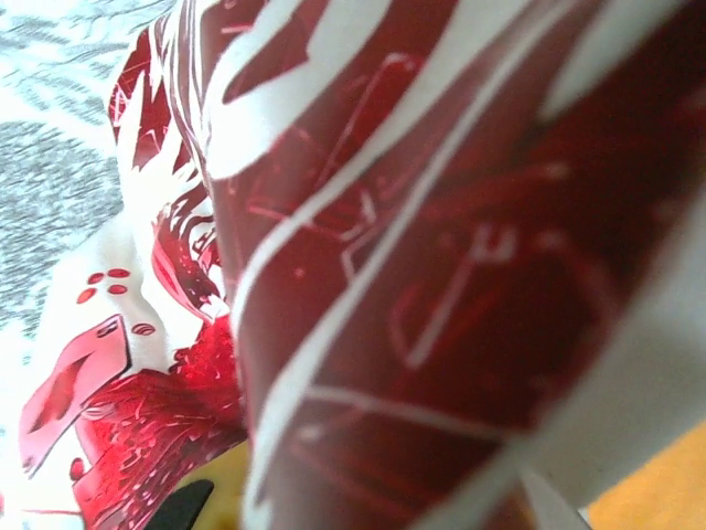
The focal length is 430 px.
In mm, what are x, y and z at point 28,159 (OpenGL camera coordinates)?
(-121, 39, -157)

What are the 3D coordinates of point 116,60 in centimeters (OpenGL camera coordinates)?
(-9.5, 8.1, -16.9)

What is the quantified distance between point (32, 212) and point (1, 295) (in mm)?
32

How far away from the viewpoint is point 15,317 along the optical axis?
0.155 meters

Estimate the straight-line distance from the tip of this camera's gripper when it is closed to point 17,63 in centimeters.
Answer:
17.8

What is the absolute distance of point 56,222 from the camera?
0.161m

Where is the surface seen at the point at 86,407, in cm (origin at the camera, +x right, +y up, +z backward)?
(-7.5, -4.0, -11.8)

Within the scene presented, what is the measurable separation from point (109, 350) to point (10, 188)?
83 millimetres

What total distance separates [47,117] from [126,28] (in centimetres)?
4.7

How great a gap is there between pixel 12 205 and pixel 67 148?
1.12 inches

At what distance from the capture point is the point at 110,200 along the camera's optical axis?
0.551ft

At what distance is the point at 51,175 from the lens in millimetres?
160

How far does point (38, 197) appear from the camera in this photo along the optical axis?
158 millimetres

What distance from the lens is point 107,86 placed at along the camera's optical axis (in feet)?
0.551

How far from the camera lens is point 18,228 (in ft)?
0.510

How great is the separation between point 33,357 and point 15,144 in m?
0.078

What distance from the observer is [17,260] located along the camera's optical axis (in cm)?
15.5

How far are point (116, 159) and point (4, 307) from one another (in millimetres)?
67

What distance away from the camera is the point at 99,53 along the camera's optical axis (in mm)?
167
